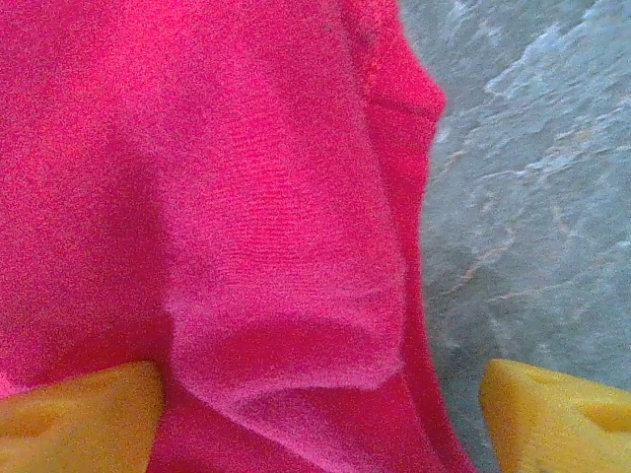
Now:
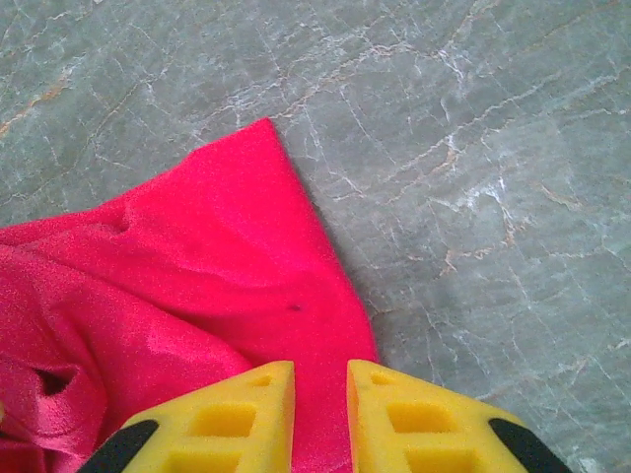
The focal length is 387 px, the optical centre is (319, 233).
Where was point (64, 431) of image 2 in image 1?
moved
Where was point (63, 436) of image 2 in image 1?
moved
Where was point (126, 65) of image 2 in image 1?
out of view
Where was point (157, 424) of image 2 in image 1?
on the gripper
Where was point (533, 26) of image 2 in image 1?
out of view
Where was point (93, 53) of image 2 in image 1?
out of view
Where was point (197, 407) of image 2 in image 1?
on the gripper
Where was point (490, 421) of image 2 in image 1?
on the gripper
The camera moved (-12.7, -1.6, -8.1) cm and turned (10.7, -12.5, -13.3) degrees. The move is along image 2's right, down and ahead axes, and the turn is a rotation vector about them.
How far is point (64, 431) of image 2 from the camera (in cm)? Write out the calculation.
Same point in image 1: it moved, so can't triangulate
Estimated depth ≈ 16.1 cm
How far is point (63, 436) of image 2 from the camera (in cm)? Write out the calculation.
Same point in image 1: it moved, so can't triangulate
Estimated depth ≈ 16.1 cm
